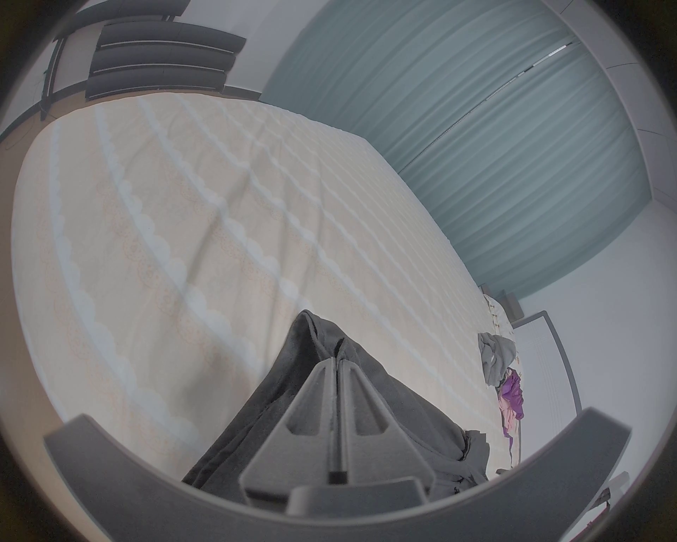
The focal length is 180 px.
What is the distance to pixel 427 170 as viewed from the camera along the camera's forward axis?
1250 mm

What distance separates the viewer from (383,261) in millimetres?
351

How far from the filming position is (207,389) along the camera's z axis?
100 millimetres

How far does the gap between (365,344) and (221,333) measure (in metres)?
0.16

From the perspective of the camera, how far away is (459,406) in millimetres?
294

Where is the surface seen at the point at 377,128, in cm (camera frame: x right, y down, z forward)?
(31.8, -115.9, 124.2)

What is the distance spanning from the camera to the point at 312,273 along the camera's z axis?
21.9cm

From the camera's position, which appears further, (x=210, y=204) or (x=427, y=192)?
(x=427, y=192)

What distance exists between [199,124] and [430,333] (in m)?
0.57

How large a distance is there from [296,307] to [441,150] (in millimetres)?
1586

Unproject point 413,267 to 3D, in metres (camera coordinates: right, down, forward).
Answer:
(0.187, -0.009, 0.438)

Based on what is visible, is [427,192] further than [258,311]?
Yes

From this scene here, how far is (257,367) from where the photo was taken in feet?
0.43

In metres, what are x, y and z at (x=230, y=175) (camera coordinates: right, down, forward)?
(-0.142, -0.125, 0.203)

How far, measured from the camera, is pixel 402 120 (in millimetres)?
1129

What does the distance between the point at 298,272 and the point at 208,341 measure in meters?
0.12

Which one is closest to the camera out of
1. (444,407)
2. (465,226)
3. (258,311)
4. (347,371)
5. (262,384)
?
(347,371)

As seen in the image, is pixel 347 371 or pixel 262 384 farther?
pixel 262 384

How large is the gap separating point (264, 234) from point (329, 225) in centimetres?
11.8

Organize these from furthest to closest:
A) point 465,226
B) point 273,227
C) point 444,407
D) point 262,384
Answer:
point 465,226 > point 444,407 > point 273,227 > point 262,384

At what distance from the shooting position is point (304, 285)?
20.3cm

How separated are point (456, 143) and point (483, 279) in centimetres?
124.1

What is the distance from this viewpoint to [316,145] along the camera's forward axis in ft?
1.45
